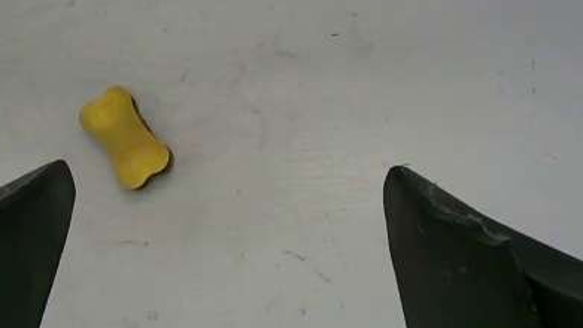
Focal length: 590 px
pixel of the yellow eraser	(125, 139)
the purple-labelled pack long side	Not in frame.
